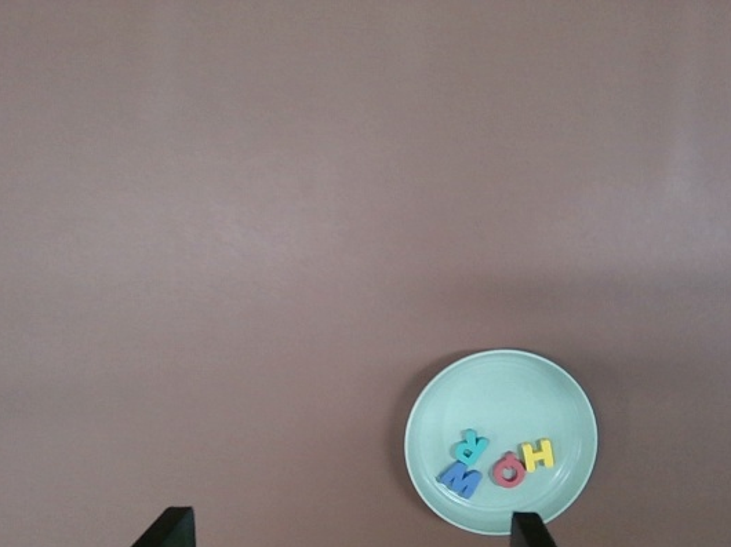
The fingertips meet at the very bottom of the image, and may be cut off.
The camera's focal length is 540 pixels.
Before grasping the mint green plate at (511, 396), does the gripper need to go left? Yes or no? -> no
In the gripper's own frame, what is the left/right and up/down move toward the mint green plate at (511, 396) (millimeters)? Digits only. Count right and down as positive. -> 140, 36
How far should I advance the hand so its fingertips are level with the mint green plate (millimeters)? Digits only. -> 401
